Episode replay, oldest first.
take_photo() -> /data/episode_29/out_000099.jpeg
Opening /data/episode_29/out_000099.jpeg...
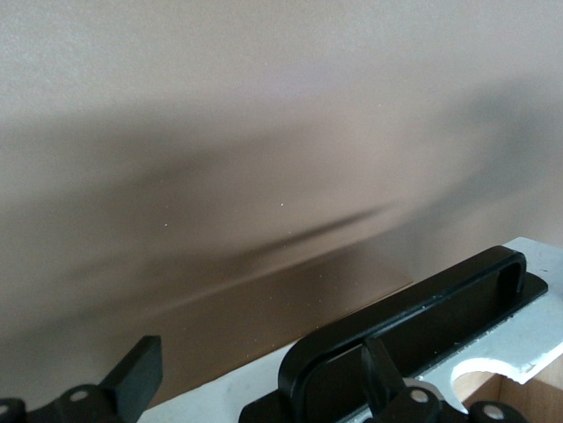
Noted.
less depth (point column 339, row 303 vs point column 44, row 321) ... Point column 44, row 321
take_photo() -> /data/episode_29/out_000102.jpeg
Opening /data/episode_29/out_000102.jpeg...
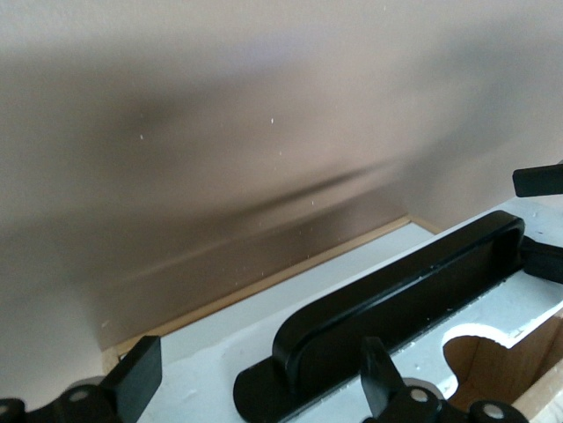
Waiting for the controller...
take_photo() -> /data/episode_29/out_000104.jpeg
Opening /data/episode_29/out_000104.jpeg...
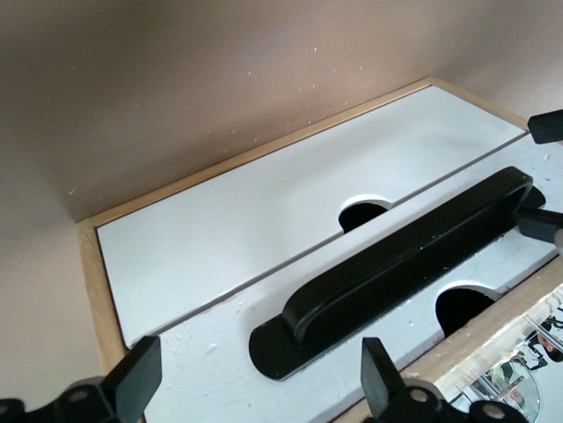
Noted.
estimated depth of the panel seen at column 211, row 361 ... 7.0 inches
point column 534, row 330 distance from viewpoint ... 8.0 inches
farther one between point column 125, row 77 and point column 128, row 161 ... Point column 128, row 161
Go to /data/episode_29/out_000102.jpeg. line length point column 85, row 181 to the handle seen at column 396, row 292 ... 7.8 inches
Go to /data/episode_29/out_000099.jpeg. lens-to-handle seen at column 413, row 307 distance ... 6.8 inches
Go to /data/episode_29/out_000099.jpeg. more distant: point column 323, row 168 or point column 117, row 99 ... Point column 323, row 168
